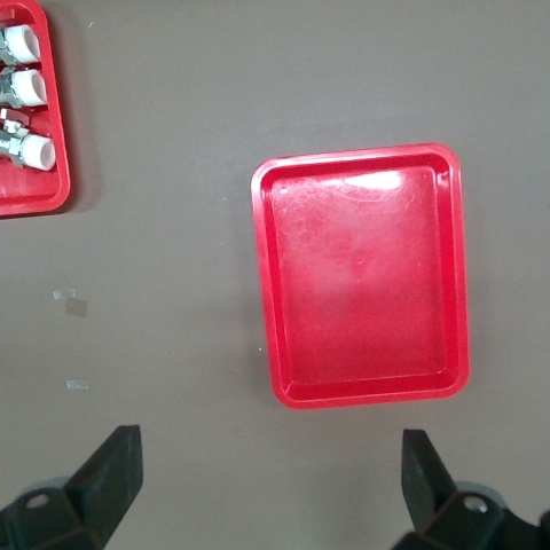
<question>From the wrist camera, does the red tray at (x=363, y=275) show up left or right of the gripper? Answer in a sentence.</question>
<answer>Relative to the end effector, the red tray at (x=363, y=275) falls on the right.</answer>
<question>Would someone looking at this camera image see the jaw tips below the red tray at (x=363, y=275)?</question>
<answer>Yes.</answer>
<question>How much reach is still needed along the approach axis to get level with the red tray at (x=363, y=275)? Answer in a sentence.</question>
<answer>Counting only the direction the gripper points, the red tray at (x=363, y=275) is ahead of the jaw tips by 43.8 cm.</answer>
